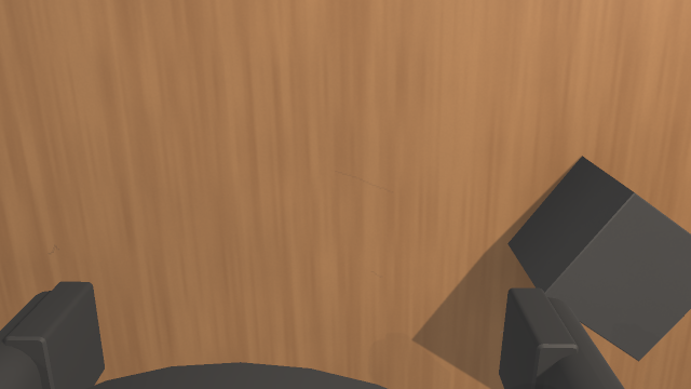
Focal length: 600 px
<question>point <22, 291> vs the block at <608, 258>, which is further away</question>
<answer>Point <22, 291></answer>
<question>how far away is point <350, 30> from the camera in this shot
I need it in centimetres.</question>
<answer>Around 20.9 centimetres</answer>
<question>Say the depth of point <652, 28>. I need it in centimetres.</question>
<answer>Around 20.9 centimetres</answer>
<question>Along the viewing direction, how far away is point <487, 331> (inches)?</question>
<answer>Around 9.8 inches</answer>
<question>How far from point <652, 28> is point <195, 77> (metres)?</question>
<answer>Around 0.161 metres</answer>
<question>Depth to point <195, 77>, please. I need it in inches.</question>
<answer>Around 8.4 inches</answer>
